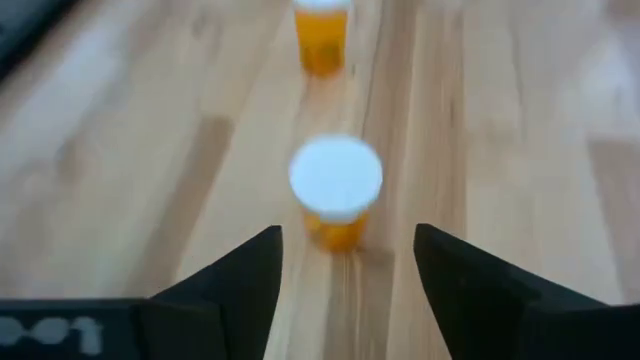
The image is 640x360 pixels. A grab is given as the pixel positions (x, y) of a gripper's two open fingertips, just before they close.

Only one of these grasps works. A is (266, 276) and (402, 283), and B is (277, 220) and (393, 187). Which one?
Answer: B

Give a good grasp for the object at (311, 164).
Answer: [[275, 200], [396, 203]]

